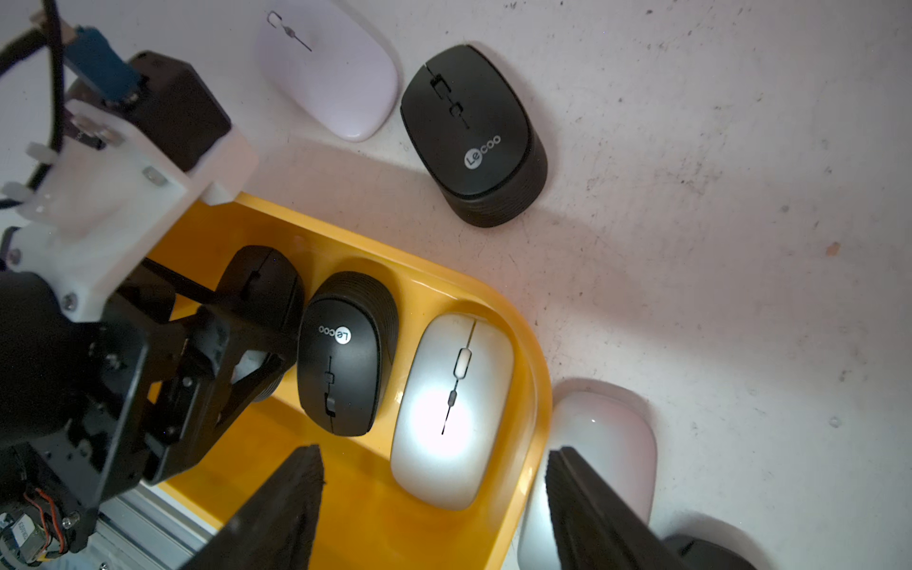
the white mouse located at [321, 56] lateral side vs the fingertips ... left
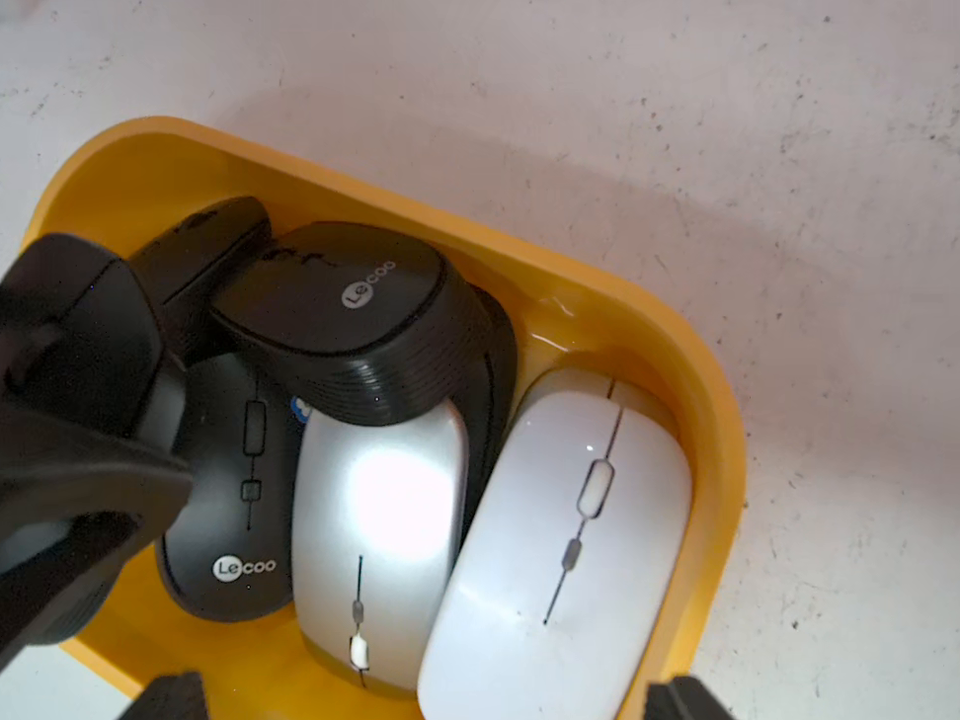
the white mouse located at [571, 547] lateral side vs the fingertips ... right
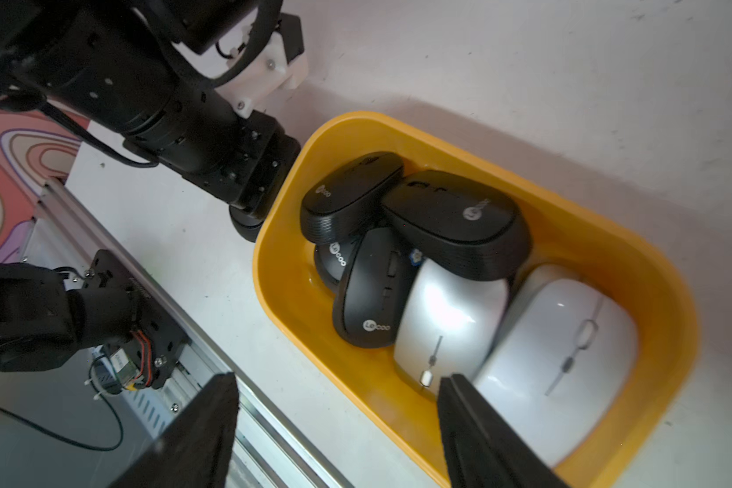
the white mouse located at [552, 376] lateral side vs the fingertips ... right
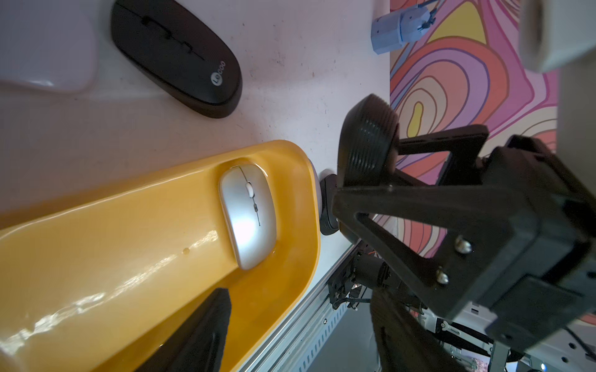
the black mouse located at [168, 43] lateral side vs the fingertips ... left
